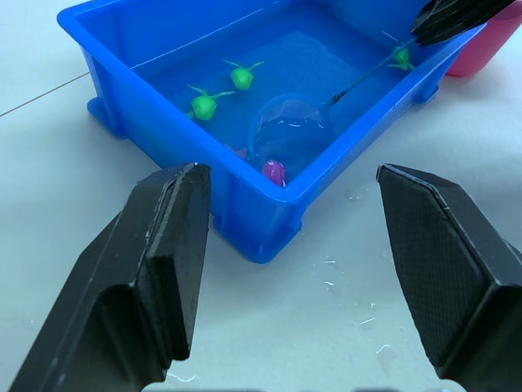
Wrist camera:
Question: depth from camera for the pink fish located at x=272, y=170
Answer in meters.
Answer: 0.244m

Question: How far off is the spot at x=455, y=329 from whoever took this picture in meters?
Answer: 0.061m

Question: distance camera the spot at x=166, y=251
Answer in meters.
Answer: 0.059m

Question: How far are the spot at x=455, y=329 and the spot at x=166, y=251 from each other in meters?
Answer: 0.050m

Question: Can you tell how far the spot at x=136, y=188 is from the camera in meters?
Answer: 0.072m

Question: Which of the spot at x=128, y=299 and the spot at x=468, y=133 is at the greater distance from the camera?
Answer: the spot at x=468, y=133

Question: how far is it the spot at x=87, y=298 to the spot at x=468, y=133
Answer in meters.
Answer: 0.375m

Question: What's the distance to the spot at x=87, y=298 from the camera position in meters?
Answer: 0.054m

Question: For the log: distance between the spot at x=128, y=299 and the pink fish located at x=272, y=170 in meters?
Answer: 0.193m

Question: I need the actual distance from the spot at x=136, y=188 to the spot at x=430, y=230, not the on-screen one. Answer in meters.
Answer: 0.057m

